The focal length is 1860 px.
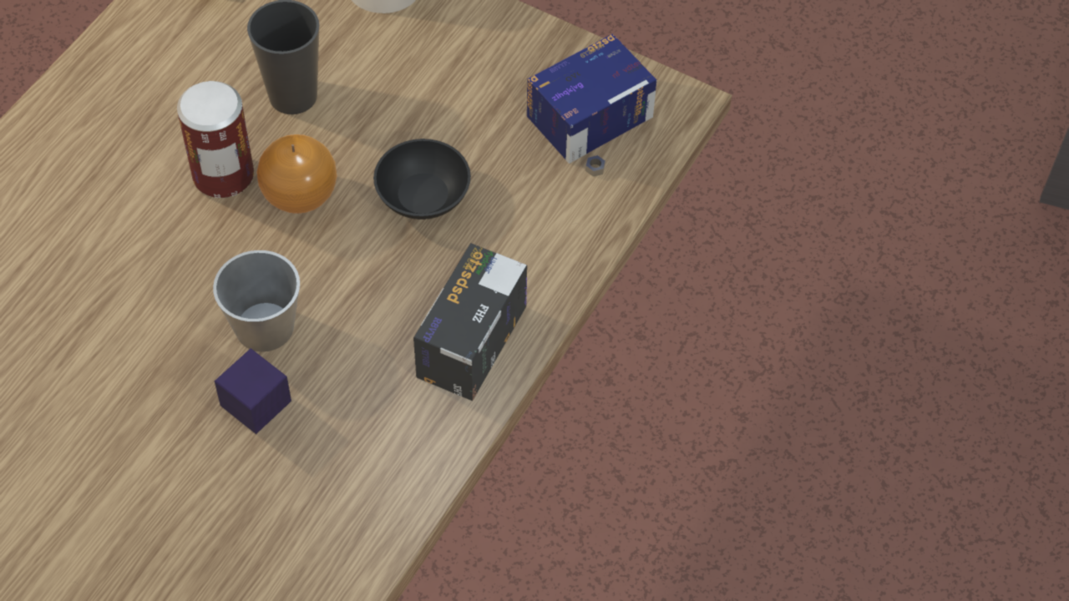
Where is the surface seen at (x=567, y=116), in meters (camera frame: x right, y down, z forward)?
(0.035, -0.195, 1.973)

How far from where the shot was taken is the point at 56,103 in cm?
205.6

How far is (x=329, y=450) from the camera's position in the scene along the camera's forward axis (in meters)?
1.820

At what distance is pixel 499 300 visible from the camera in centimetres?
182.8

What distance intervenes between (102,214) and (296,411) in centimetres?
32.6

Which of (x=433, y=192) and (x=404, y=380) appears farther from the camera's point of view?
(x=433, y=192)

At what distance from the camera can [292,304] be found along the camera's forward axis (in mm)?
1826

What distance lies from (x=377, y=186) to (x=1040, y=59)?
5.815 ft

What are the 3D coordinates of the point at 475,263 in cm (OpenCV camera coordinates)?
(-5.9, -3.7, 185.2)

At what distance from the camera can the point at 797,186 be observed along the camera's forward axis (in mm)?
3171

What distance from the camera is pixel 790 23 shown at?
3.375 m

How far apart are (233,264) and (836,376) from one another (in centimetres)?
136.4

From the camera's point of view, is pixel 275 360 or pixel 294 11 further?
pixel 294 11

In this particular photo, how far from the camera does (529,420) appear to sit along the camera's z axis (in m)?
2.909

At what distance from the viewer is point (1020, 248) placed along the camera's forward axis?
3107 mm

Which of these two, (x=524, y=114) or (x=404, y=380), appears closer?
(x=404, y=380)

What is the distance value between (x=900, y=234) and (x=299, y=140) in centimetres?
146.0

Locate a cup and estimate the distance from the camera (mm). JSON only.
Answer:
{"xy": [286, 53], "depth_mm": 1952}
